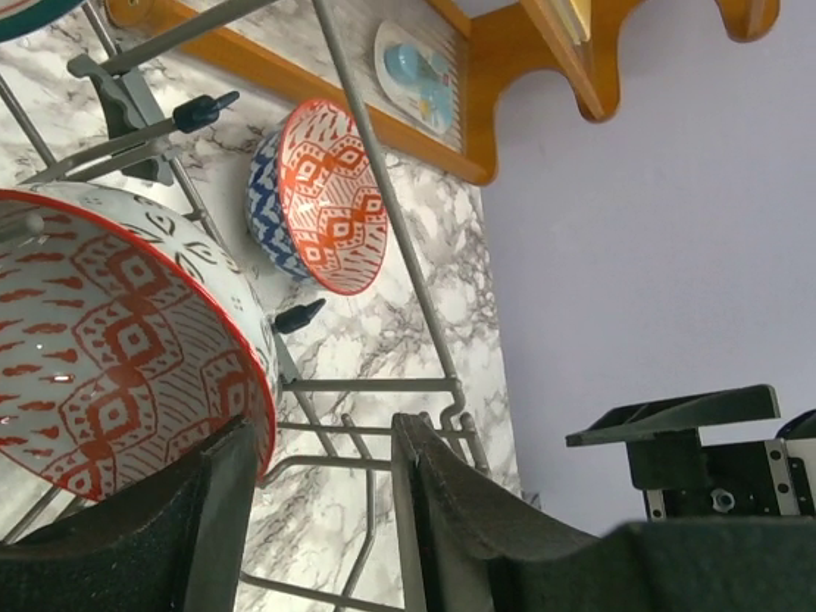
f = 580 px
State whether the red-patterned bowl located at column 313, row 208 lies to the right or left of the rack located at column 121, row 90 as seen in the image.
right
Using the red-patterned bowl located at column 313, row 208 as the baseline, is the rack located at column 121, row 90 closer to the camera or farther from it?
closer
